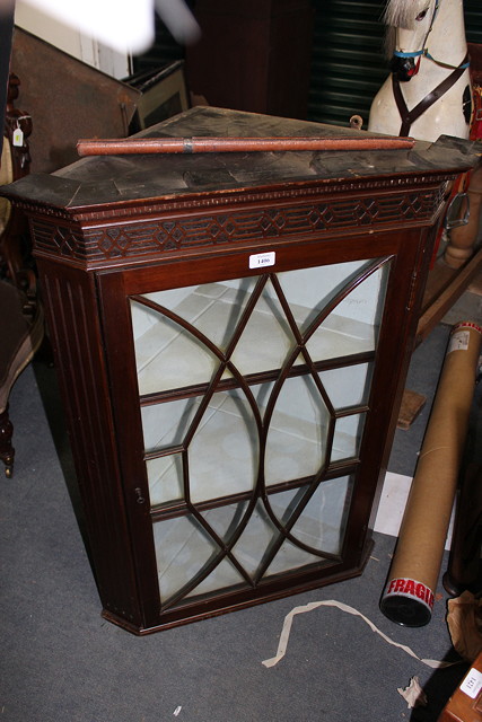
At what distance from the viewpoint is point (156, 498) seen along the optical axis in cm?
122

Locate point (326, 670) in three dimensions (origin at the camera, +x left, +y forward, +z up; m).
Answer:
(-0.19, 1.39, -0.69)

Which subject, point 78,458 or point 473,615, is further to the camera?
point 473,615

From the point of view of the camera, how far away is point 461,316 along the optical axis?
8.36 feet

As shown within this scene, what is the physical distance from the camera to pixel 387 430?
133 centimetres

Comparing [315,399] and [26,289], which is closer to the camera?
[315,399]

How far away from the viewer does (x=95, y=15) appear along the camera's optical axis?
245 cm

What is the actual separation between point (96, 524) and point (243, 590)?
1.37 ft

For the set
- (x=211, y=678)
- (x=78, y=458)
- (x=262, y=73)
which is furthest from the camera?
(x=262, y=73)

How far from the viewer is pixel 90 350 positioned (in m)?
1.00

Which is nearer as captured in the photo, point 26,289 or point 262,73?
point 26,289

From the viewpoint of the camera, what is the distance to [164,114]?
2387 millimetres

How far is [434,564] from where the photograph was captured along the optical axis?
148 cm

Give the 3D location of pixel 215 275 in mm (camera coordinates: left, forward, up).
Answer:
(41, 981, 133)

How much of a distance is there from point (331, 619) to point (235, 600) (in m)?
0.23

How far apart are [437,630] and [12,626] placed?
99 cm

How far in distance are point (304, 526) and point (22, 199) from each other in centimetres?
96

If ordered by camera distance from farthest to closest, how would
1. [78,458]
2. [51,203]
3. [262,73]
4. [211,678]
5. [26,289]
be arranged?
[262,73], [26,289], [211,678], [78,458], [51,203]

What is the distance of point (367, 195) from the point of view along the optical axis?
3.26 feet

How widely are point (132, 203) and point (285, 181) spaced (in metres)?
0.23

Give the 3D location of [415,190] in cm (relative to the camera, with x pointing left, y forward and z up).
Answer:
(-29, 103, 28)

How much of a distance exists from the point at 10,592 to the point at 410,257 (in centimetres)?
122

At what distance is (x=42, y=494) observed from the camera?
180 cm
